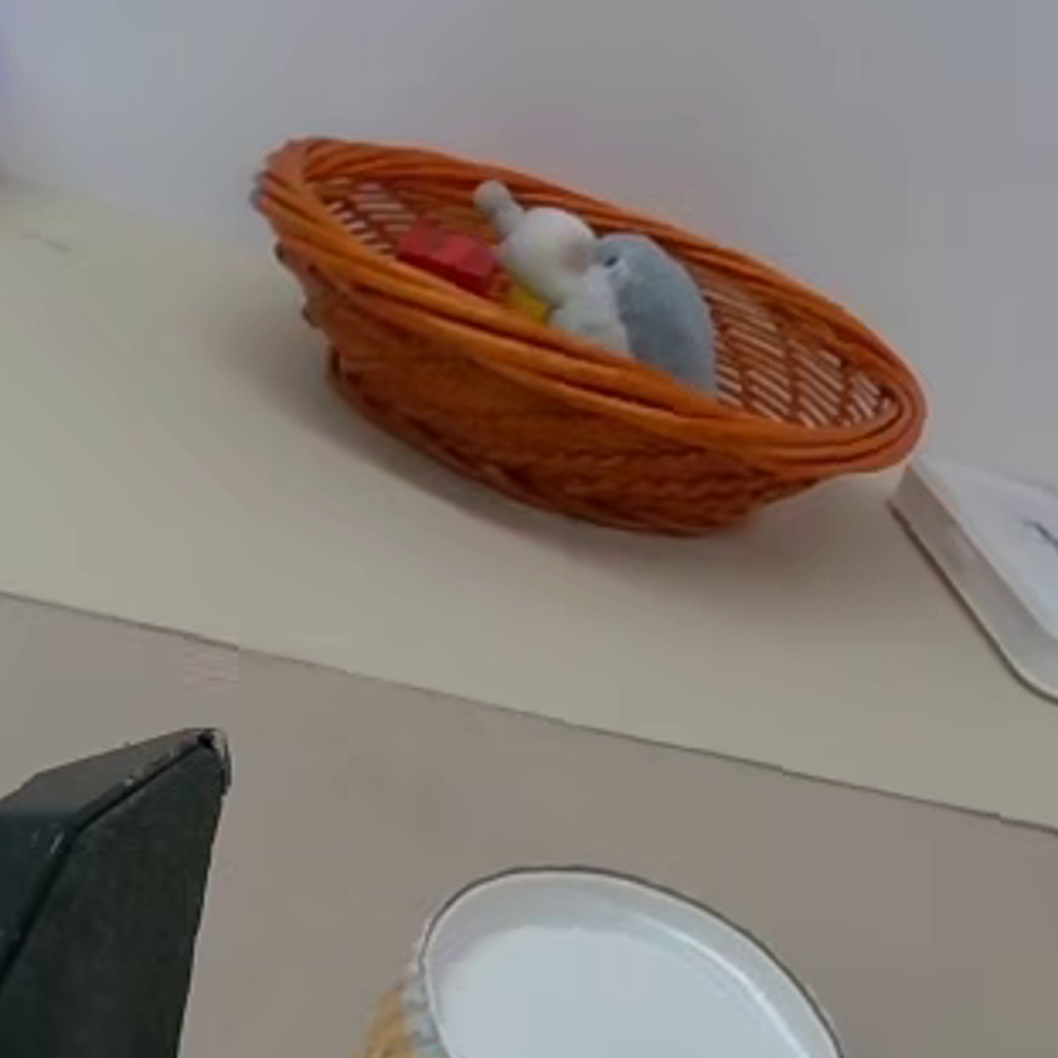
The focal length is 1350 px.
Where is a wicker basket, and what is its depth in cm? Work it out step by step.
Pixel: (532, 409)
Edge pixels: (280, 254), (891, 465)
Size in pixels = √((891 − 280)² + (465 − 254)²) = 646 px
True size ≈ 23.8 cm
Distance from the camera = focal length × true size ÷ size in pixels = 1350 × 23.8 ÷ 646 = 49.7 cm
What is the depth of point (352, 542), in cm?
43.3
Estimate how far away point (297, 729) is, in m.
0.335
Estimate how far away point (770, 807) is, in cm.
37.7
